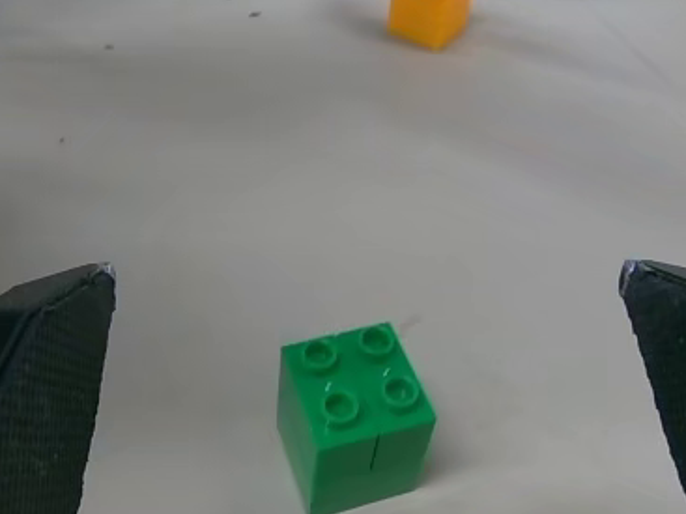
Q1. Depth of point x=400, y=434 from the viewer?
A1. 18.0cm.

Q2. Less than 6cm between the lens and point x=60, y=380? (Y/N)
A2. N.

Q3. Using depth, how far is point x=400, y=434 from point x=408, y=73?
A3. 20.1cm.

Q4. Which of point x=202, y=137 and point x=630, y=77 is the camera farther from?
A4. Point x=630, y=77.

